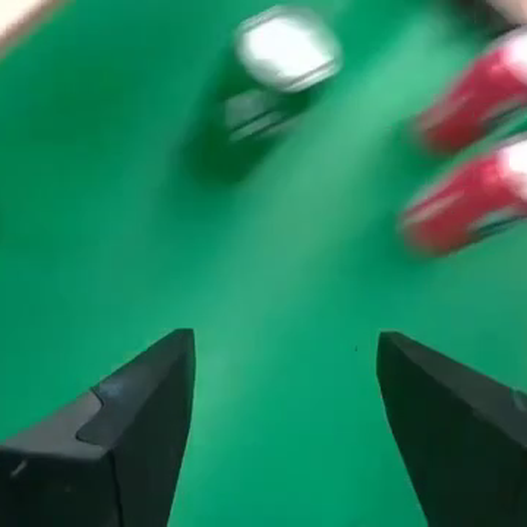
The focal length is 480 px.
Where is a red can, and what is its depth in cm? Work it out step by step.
Position in the image: (514, 182)
Opposite edges: (475, 159), (509, 226)
Apparent size = sqrt((509 - 475)**2 + (226 - 159)**2) = 75 px
True size ~ 5.7 cm
Depth = focal length * true size / apparent size = 480 * 5.7 / 75 = 36.5 cm
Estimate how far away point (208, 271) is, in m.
0.362
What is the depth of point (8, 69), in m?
0.353
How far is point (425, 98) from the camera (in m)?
0.501
